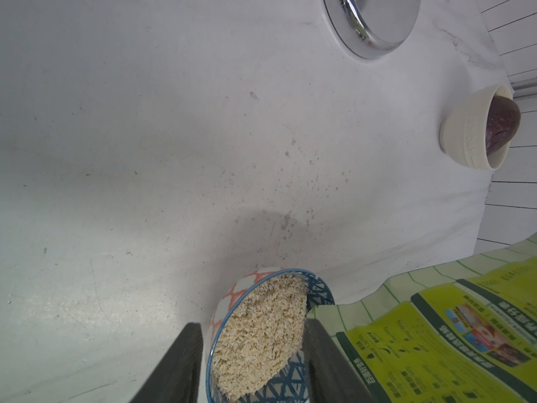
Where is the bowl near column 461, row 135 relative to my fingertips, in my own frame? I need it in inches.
12.2 to the right, then 0.9 up, then 10.4 forward
